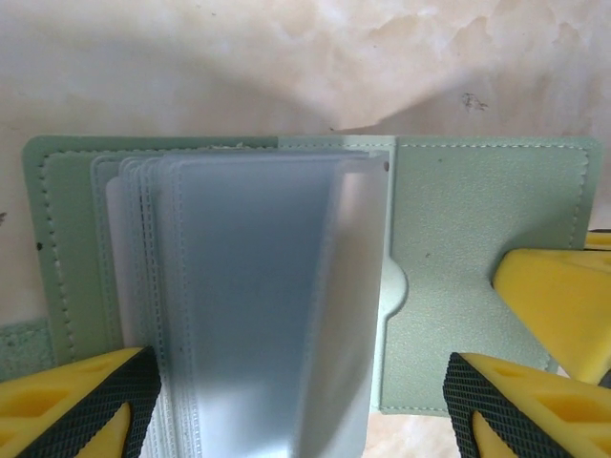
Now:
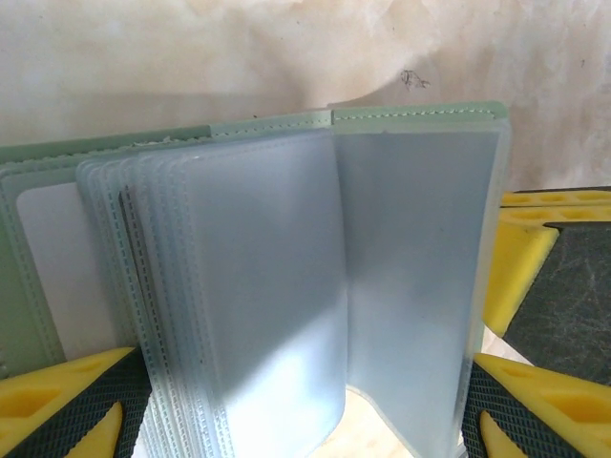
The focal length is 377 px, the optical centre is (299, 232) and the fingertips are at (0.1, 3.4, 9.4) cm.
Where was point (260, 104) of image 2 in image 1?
[336, 118]
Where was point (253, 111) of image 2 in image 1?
[330, 124]
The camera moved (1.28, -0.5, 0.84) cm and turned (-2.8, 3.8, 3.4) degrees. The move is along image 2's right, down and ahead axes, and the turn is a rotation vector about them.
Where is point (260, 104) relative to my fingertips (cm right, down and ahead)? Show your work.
Same point in image 1: (336, 118)
Lens distortion: small
Without the rotation = (336, 118) rotated by (2.8, -3.8, -3.4) degrees = (304, 97)
Disparity in x = 304 - 260 = 44 px
Pixels from centre = 304 - 299 = 5 px
Depth = (focal length * move right - pixels from centre * move ahead) / disparity = (377 * 1.28 - 5 * 0.84) / 44 = (482.56 - 4.2) / 44 = 478.36 / 44 = 10.9 cm
Right of the camera = (x - centre x) * depth / focal length = (260 - 299) * 10.9 / 377 = -1.1 cm
Down from the camera = (y - centre y) * depth / focal length = (104 - 232) * 10.9 / 377 = -3.7 cm
Offset = (right, down, depth) - fingertips = (-1.1, -3.7, 10.9) - (0.1, 3.4, 9.4) = (-1.2, -7.1, 1.5) cm
Is that point where the fingertips would close? no
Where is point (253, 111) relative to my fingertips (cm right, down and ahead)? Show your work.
Same point in image 1: (330, 124)
Lens distortion: small
Without the rotation = (330, 124) rotated by (2.8, -3.8, -3.4) degrees = (298, 103)
Disparity in x = 298 - 253 = 45 px
Pixels from centre = 298 - 299 = -1 px
Depth = (focal length * move right - pixels from centre * move ahead) / disparity = (377 * 1.28 - (-1) * 0.84) / 45 = (482.56 - (-0.84)) / 45 = 483.4 / 45 = 10.7 cm
Right of the camera = (x - centre x) * depth / focal length = (253 - 299) * 10.7 / 377 = -1.3 cm
Down from the camera = (y - centre y) * depth / focal length = (111 - 232) * 10.7 / 377 = -3.4 cm
Offset = (right, down, depth) - fingertips = (-1.3, -3.4, 10.7) - (0.1, 3.4, 9.4) = (-1.4, -6.8, 1.3) cm
Is that point where the fingertips would close? no
